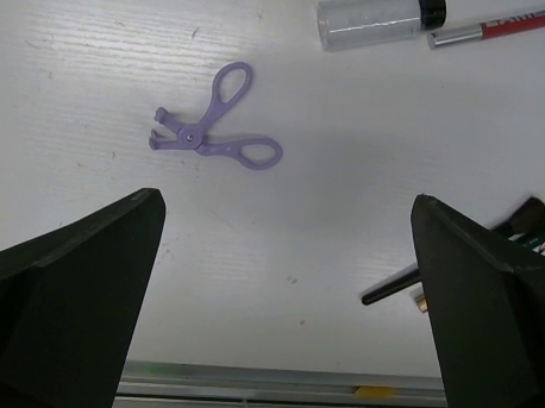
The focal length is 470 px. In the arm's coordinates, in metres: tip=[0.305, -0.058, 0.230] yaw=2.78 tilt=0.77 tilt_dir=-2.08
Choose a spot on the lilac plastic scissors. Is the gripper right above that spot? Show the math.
Lilac plastic scissors: at (190, 133)
Where the gripper would land: (257, 136)
Error right in the image: about -0.049 m
Error up in the image: about 0.003 m
Image right, in the arm's axes = (cos(yaw), sin(yaw)) = (cos(2.78), sin(2.78)) = (-0.935, 0.354)
Image up, in the arm's axes = (-sin(yaw), cos(yaw)) = (-0.354, -0.935)
Move = error right * image right + error up * image up = -0.049 * (-0.935, 0.354) + 0.003 * (-0.354, -0.935) = (0.045, -0.020) m
Goal = tip + move = (0.305, -0.058) + (0.045, -0.020) = (0.350, -0.078) m
Length of the move = sqrt(0.045^2 + (-0.020)^2) = 0.049 m
Lined up (within 0.02 m)? 0.049 >= 0.02, so no
